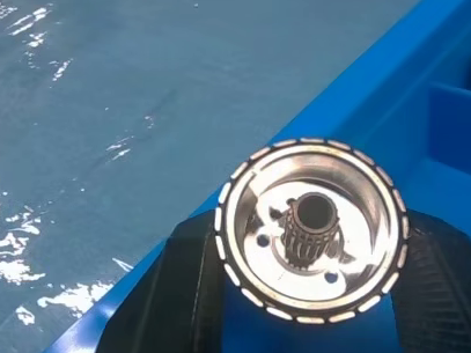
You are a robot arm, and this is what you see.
Report the depth value at the metal roller seen at (x=311, y=218). I need it in centimeters. Reply in plain English.
Around 9.1 centimetres.
will need to grip the metal roller seen at (x=311, y=218), how wide is it
I need it in centimeters. Reply in plain English.
3.8 centimetres, roughly.
